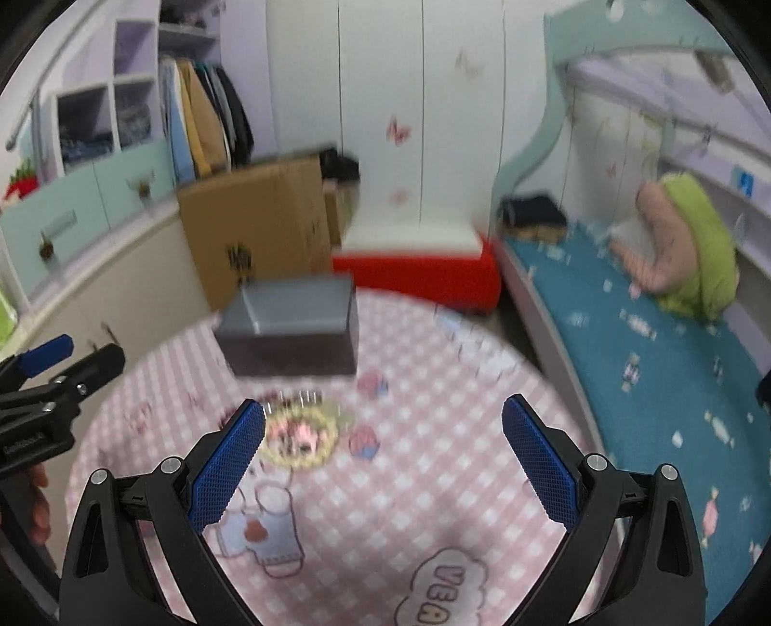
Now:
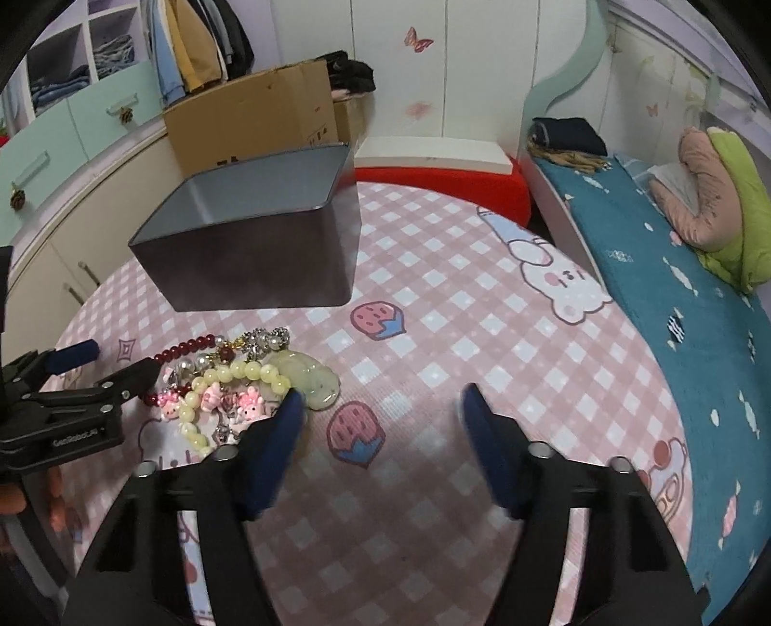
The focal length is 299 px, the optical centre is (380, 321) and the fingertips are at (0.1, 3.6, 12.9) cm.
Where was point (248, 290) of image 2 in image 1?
[292, 368]
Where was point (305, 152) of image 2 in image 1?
[324, 281]
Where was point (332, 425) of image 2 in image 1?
[351, 440]
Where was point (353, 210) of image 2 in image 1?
[355, 317]
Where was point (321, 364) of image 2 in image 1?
[343, 409]
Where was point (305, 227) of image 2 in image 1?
[334, 336]
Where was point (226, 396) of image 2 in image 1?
[289, 426]
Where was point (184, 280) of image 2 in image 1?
[250, 358]
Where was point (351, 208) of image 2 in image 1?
[354, 317]
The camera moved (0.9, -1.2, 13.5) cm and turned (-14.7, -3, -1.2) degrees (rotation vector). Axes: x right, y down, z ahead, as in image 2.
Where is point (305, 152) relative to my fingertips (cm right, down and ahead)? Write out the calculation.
Same point in image 1: (324, 281)
Lens distortion: too large to triangulate
Depth ≈ 18.8 cm
Right of the camera ≈ -5.4 cm
Down from the camera ≈ -12.3 cm
Offset = (right, down, depth) - fingertips = (-5.4, -12.3, 18.8) - (0.1, 3.6, 12.9) = (-5.5, -15.9, 5.9) cm
Between the fingers? no
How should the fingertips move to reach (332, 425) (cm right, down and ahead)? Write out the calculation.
Same point in image 1: (351, 440)
Lens distortion: too large to triangulate
Depth ≈ 13.8 cm
Right of the camera ≈ -2.3 cm
Down from the camera ≈ 5.1 cm
Offset = (right, down, depth) - fingertips = (-2.3, 5.1, 13.8) - (0.1, 3.6, 12.9) = (-2.4, 1.5, 0.9) cm
Between the fingers? maybe
